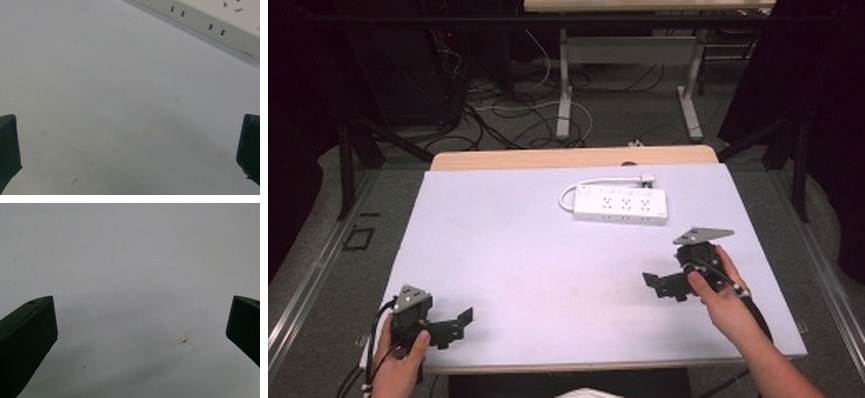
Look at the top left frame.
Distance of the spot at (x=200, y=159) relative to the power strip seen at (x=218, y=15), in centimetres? Looks like 13.6 centimetres.
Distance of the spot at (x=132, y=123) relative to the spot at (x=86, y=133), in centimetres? Looks like 3.9 centimetres.
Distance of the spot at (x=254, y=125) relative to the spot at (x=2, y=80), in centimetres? Looks like 21.2 centimetres.
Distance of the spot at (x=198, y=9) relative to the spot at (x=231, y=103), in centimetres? Looks like 9.6 centimetres.
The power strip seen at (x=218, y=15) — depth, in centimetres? 22.3 centimetres or so.
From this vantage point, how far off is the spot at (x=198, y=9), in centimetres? Looks like 22.9 centimetres.
